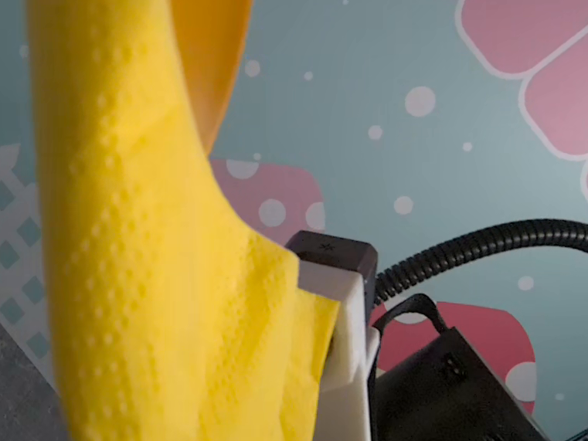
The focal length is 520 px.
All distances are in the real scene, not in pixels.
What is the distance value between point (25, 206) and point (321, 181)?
0.381 metres

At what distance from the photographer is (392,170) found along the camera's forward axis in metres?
0.642

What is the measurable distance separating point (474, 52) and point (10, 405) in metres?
0.633

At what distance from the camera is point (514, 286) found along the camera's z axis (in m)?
0.681

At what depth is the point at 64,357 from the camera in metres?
0.060

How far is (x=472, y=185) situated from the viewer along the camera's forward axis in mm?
650

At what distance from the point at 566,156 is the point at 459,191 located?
4.21 inches

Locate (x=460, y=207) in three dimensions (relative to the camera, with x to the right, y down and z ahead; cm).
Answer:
(17.3, -1.5, 65.5)

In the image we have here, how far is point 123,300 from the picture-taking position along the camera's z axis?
0.061 meters

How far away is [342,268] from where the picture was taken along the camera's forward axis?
0.163 meters

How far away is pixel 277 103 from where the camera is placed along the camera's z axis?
2.029 ft

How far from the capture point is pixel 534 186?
0.656 metres

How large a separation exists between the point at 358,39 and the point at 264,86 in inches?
4.29

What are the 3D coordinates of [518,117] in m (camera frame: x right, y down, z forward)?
(0.225, -0.104, 0.638)

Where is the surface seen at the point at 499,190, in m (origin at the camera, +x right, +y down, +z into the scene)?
(0.211, -0.032, 0.654)

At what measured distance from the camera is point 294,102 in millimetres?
620
